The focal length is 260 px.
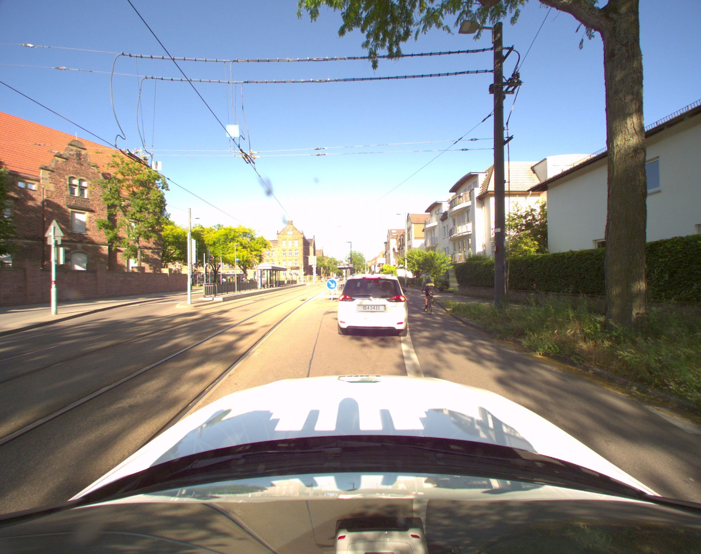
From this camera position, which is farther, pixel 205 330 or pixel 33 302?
pixel 33 302

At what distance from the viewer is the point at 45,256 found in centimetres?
2862

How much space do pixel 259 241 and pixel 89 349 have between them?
180ft

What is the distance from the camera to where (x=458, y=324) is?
873 cm

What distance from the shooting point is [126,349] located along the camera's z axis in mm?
5975

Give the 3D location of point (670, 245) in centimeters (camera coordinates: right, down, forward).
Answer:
(781, -74, 651)

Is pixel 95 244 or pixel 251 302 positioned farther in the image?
pixel 95 244

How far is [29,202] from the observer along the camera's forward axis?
91.3 ft

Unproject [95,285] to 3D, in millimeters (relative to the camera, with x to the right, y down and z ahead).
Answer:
(-19762, 777, 19911)

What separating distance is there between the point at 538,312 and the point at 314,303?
36.5ft

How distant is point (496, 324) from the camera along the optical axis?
22.6ft

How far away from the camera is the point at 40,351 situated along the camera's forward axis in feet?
19.4

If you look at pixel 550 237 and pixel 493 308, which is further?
pixel 550 237

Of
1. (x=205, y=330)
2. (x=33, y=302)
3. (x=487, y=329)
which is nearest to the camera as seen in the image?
(x=487, y=329)

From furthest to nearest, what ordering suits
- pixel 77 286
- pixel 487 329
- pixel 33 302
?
pixel 77 286, pixel 33 302, pixel 487 329

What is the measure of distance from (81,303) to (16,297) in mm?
2585

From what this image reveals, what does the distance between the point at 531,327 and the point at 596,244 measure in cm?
1629

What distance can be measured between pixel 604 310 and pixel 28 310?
22.1 m

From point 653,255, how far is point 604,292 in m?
4.02

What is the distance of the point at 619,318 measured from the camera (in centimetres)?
460

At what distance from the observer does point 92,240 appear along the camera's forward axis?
3156cm

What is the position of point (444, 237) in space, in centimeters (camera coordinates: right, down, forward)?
(1156, -483, 3399)

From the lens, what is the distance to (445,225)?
110 ft
